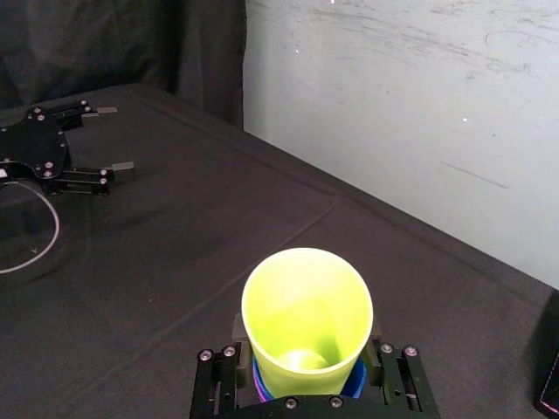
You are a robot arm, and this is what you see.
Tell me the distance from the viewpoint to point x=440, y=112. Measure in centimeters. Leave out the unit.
61.5

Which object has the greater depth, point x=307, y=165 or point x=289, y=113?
point x=289, y=113

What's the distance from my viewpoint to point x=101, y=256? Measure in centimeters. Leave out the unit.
36.7

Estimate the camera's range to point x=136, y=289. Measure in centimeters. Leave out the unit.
33.6

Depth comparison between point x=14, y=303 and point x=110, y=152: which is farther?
point x=110, y=152

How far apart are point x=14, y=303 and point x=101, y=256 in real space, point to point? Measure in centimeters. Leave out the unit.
8.4

